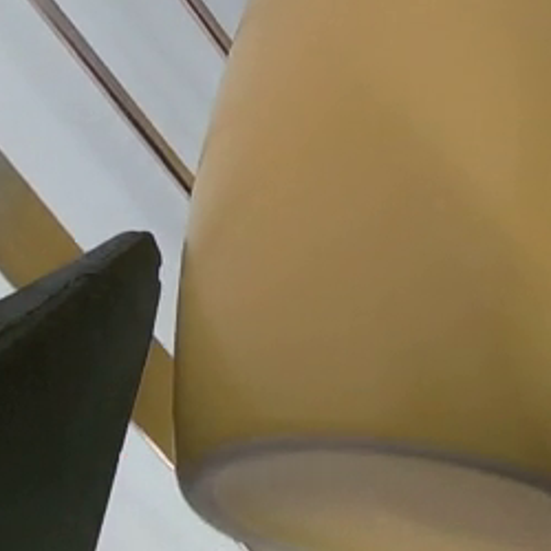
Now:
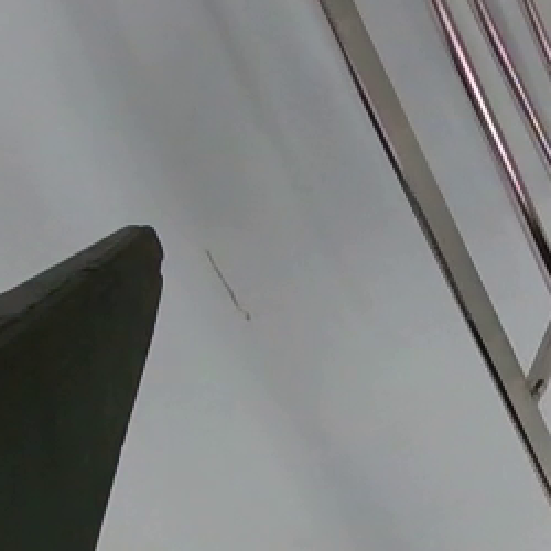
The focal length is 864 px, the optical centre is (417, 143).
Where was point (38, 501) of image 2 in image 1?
on the gripper
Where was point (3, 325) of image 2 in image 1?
on the gripper
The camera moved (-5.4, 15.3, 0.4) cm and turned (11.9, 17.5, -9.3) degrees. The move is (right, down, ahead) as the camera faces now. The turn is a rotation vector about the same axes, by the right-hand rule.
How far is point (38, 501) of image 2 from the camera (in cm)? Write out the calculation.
Match in image 1: it moves with the camera, so can't triangulate
Depth by eye ≈ 10.5 cm
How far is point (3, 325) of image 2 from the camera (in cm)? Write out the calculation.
Match in image 1: it moves with the camera, so can't triangulate
Depth by eye ≈ 10.1 cm
